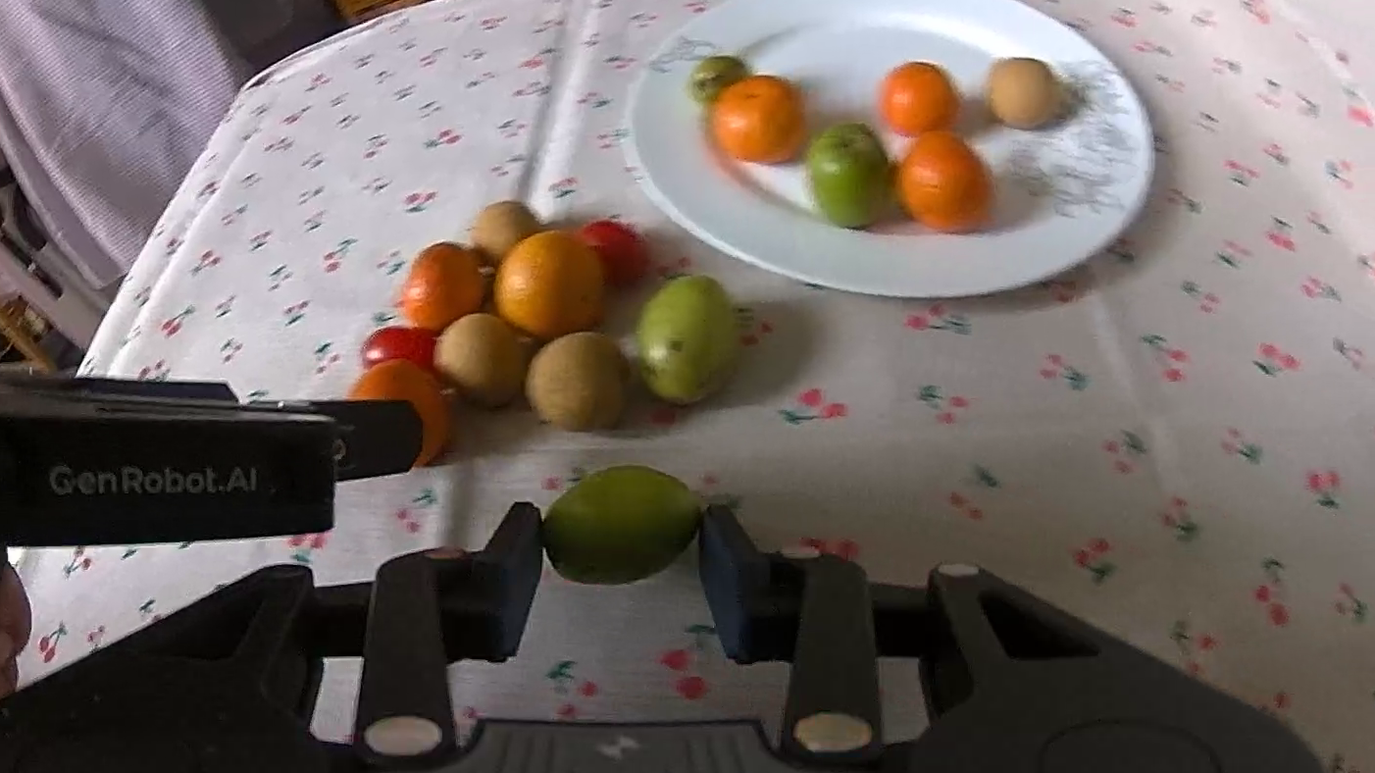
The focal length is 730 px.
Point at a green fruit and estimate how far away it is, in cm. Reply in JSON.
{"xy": [629, 520], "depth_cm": 13.5}
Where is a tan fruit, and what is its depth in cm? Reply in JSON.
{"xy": [482, 356], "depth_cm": 20.9}
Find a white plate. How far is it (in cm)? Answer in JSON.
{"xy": [1076, 179], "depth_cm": 20.9}
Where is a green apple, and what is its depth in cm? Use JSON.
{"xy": [847, 161], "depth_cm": 20.5}
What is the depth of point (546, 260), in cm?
21.3
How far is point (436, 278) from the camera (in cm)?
22.7
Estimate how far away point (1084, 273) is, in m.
0.20
